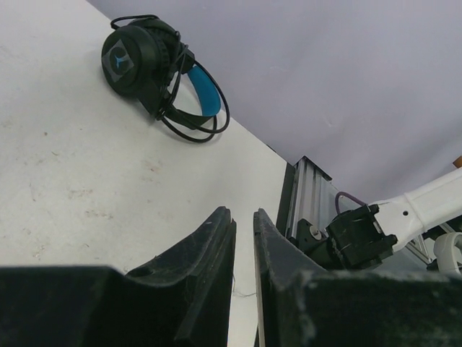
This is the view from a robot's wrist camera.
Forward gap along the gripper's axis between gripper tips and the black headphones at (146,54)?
Something like 31.7 cm.
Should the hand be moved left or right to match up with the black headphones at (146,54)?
Going by the photo, left.
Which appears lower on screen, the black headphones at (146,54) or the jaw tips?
The jaw tips are lower in the image.
